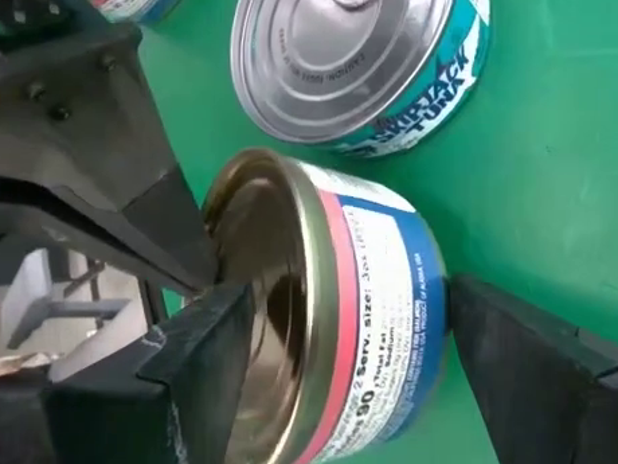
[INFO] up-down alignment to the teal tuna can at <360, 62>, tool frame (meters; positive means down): -0.05
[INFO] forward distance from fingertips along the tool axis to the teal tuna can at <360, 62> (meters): 0.04
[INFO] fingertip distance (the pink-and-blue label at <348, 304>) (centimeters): 1
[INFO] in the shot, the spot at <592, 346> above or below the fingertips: below
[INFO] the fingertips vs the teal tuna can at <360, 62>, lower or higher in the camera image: lower
